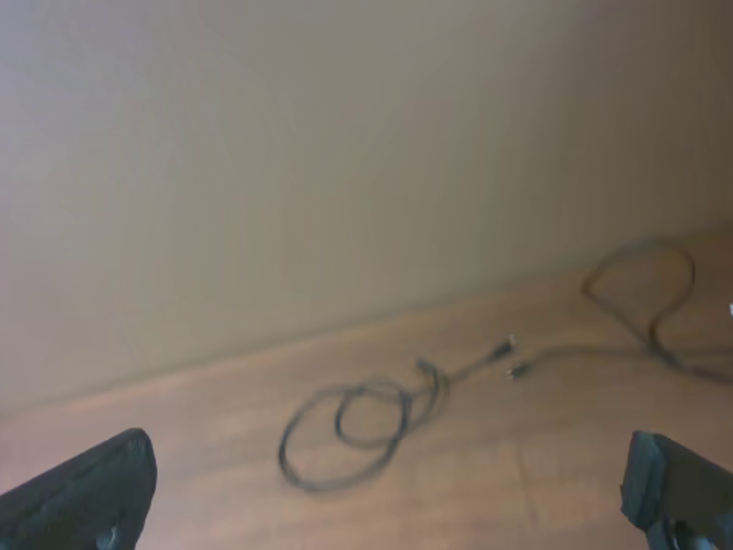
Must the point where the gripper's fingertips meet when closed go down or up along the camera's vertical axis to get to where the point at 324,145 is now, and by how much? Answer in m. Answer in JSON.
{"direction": "up", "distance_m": 0.201}

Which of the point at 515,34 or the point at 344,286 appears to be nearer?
the point at 515,34

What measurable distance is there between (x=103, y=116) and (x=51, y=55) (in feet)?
0.267

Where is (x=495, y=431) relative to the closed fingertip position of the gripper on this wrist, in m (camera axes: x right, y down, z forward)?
(0.123, 0.121, 0.391)

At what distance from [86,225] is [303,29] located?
39.3cm

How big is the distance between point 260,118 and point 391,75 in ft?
0.566

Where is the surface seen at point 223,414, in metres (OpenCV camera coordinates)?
(-0.183, 0.181, 0.652)

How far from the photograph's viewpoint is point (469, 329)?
0.653 m

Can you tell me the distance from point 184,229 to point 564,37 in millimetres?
552

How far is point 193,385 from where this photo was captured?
73.8cm

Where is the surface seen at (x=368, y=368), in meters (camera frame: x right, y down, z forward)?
(0.004, 0.122, 0.644)

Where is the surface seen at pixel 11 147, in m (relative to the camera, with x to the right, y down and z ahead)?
(-0.446, -0.161, 0.647)

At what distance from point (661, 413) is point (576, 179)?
0.340m

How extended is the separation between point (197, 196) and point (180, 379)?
0.284 m

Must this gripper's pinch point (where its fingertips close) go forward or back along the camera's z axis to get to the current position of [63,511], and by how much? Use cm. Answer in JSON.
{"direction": "back", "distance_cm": 2.4}

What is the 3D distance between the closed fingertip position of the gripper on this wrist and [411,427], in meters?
0.454

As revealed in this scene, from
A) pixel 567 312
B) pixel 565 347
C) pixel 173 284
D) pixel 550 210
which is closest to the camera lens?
pixel 565 347

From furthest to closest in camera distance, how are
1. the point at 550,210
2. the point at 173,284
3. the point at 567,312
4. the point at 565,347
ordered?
the point at 173,284, the point at 550,210, the point at 567,312, the point at 565,347

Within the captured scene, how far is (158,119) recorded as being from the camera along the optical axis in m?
0.631

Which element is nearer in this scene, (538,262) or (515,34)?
(515,34)

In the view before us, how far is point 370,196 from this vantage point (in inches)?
26.55

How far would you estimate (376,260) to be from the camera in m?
0.716

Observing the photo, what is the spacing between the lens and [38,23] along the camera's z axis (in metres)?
0.584

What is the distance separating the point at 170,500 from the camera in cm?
54.3

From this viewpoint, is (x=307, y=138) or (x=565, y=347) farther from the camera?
(x=307, y=138)

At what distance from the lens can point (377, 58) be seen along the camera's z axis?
1.962 ft

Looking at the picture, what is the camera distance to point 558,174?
65.9 centimetres
